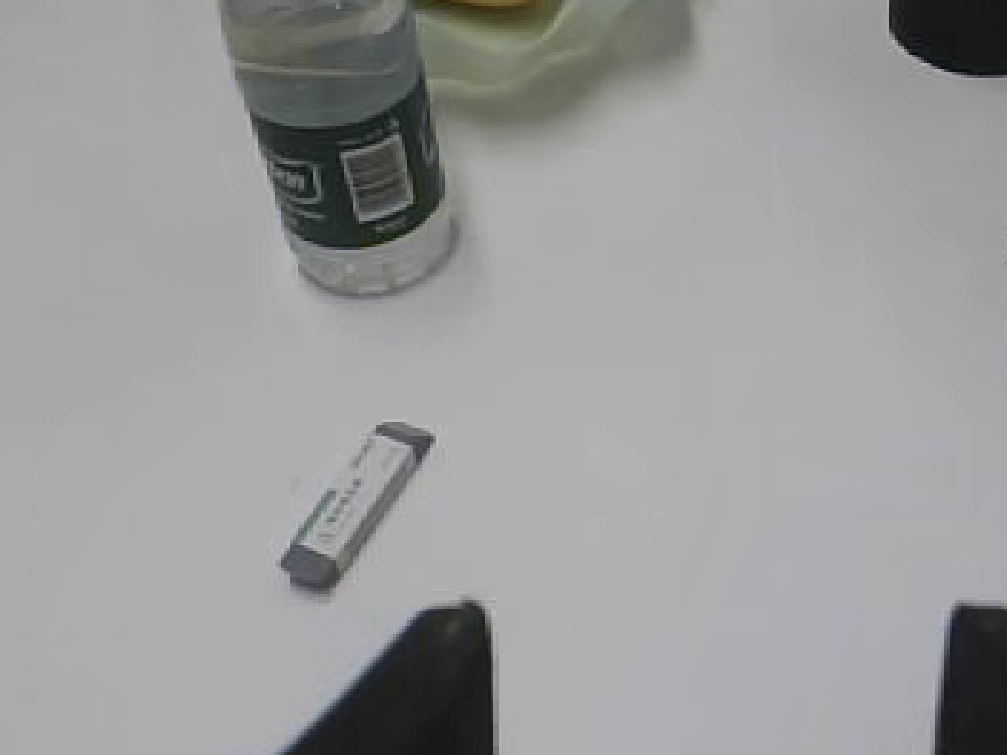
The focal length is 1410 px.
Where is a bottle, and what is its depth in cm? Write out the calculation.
Position in the image: (319, 33)
Opposite edges: (234, 60), (409, 6)
Apparent span = √((409 - 234)² + (60 - 6)²) = 183 px
True span ≈ 5.6 cm
Distance from the camera = focal length · true span / apparent span = 1410 · 5.6 / 183 = 43.1 cm
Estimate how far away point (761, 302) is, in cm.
49.9
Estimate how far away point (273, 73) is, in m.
0.438
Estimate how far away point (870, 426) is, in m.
0.459
